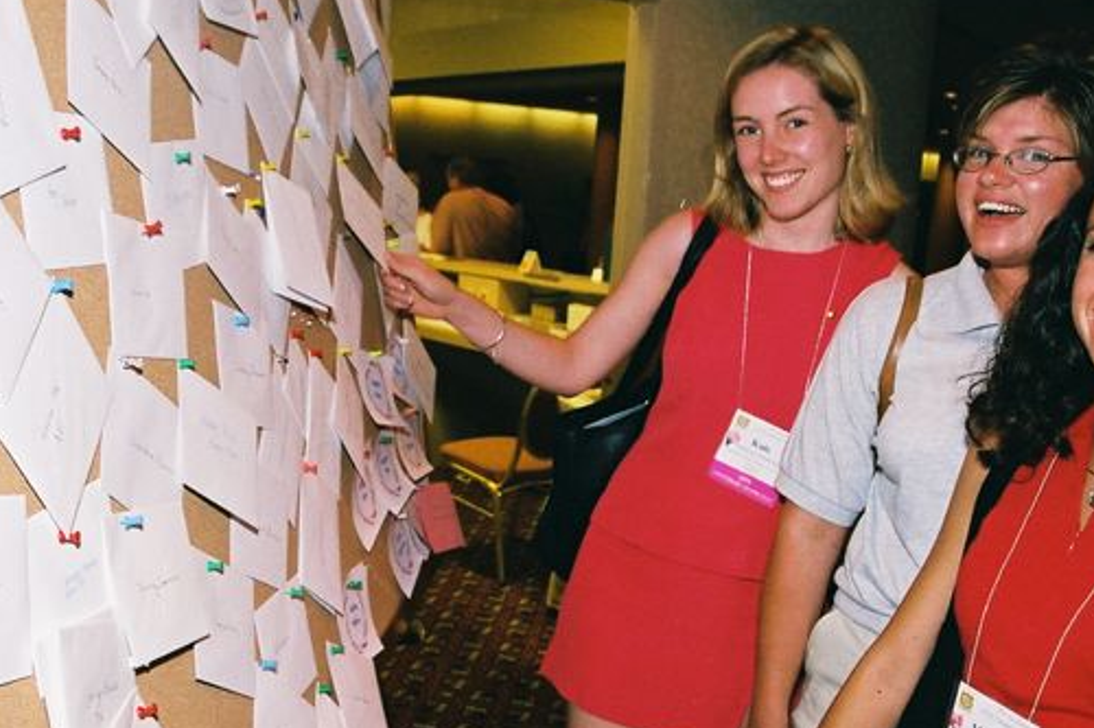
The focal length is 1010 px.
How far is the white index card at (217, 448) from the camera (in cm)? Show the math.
Edges: (180, 370), (255, 526)
Physical size ≈ 17.0 cm
Size in pixels = √((255 - 180)² + (526 - 370)²) = 173 px
Distance from the camera = focal length × physical size / size in pixels = 1010 × 17.0 / 173 = 99.2 cm
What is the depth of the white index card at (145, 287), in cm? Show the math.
Edges: (136, 220), (144, 361)
Physical size ≈ 12.3 cm
Size in pixels = √((144 - 136)² + (361 - 220)²) = 141 px
Distance from the camera = focal length × physical size / size in pixels = 1010 × 12.3 / 141 = 88.1 cm
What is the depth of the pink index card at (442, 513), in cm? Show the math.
Edges: (428, 481), (446, 553)
Physical size ≈ 13.5 cm
Size in pixels = √((446 - 428)² + (553 - 481)²) = 74 px
Distance from the camera = focal length × physical size / size in pixels = 1010 × 13.5 / 74 = 184.3 cm
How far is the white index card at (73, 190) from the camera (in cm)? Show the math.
Edges: (58, 115), (74, 269)
Physical size ≈ 12.0 cm
Size in pixels = √((74 - 58)² + (269 - 115)²) = 155 px
Distance from the camera = focal length × physical size / size in pixels = 1010 × 12.0 / 155 = 78.2 cm
